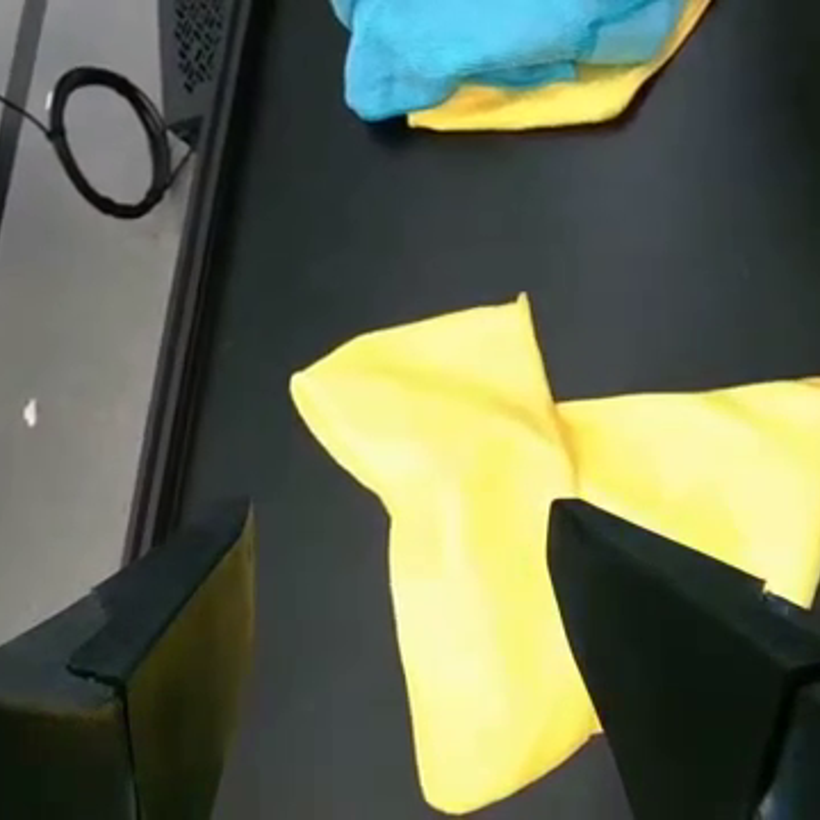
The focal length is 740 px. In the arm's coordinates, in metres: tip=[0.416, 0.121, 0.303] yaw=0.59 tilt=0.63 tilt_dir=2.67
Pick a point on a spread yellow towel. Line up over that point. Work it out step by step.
Spread yellow towel: at (515, 525)
Spot straight below the gripper: (552, 557)
Offset right in the image ≈ -0.012 m
Offset up in the image ≈ 0.016 m
Image right, in the arm's axes = (cos(yaw), sin(yaw)) = (cos(0.59), sin(0.59)) = (0.831, 0.556)
Image up, in the arm's axes = (-sin(yaw), cos(yaw)) = (-0.556, 0.831)
Move = offset right × image right + offset up × image up = -0.012 × (0.831, 0.556) + 0.016 × (-0.556, 0.831) = (-0.019, 0.007) m
Goal = tip + move = (0.416, 0.121) + (-0.019, 0.007) = (0.397, 0.128) m
Distance to move = √((-0.019)² + 0.007²) = 0.02025 m
Lined up to begin with (within 0.02 m)? 0.02025 ≥ 0.02, so no
